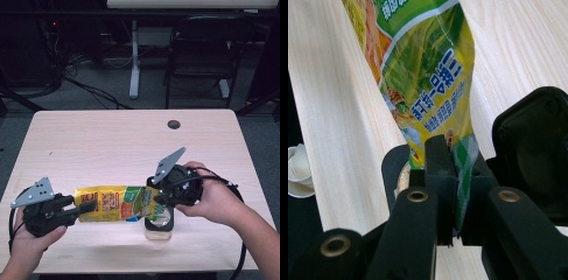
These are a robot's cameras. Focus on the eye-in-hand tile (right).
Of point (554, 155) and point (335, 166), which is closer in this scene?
point (554, 155)

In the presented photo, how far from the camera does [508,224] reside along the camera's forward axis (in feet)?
0.20

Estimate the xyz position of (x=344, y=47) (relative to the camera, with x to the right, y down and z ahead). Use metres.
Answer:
(-0.099, -0.111, 0.300)

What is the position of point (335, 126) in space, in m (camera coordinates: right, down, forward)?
(-0.102, -0.015, 0.278)

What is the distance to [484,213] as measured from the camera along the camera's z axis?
0.08 meters

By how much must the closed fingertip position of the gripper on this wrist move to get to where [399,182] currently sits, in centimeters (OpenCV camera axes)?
(-2.8, 2.5, 7.3)

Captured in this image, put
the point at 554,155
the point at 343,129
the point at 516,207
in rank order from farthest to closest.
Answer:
the point at 343,129, the point at 554,155, the point at 516,207

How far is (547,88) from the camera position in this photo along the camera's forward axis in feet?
0.42

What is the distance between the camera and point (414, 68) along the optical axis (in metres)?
0.09

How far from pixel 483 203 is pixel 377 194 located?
0.20 m

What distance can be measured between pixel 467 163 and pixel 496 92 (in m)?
0.23

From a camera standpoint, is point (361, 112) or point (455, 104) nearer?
point (455, 104)

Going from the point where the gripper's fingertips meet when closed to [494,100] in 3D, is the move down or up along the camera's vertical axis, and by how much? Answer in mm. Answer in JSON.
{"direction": "up", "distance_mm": 52}

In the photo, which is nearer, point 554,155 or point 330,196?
point 554,155

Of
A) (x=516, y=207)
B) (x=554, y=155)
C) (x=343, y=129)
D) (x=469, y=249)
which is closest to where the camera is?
(x=516, y=207)

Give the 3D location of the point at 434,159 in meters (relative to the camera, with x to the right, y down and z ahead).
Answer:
(0.002, 0.007, 0.089)

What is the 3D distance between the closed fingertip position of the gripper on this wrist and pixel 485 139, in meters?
0.18

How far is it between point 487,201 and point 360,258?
0.04 meters

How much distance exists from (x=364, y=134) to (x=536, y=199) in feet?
0.62

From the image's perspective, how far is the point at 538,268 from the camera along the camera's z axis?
4.8 cm

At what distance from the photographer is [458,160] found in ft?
0.28

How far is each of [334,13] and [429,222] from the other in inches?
12.81

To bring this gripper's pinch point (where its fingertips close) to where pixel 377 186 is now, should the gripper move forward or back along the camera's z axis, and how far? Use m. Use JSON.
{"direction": "forward", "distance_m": 0.154}

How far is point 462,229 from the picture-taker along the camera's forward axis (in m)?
0.08

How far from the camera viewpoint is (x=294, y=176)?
1.325 ft

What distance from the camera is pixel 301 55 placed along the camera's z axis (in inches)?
11.63

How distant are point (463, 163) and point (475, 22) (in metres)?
0.28
